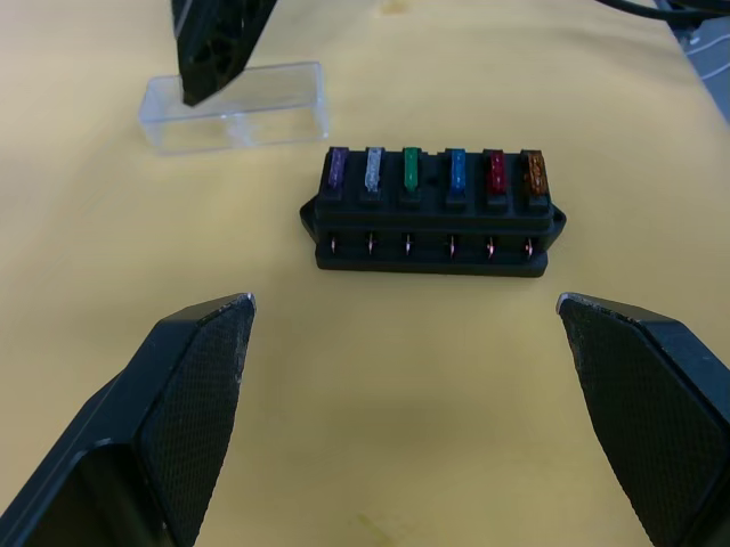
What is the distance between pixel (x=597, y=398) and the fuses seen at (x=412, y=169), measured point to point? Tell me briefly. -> Straight line: 109 mm.
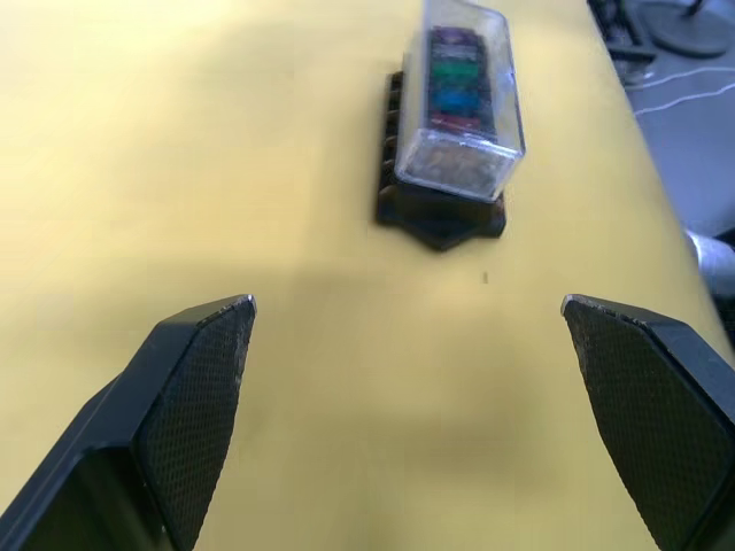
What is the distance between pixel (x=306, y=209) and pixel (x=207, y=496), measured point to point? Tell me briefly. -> Straight line: 123 mm.
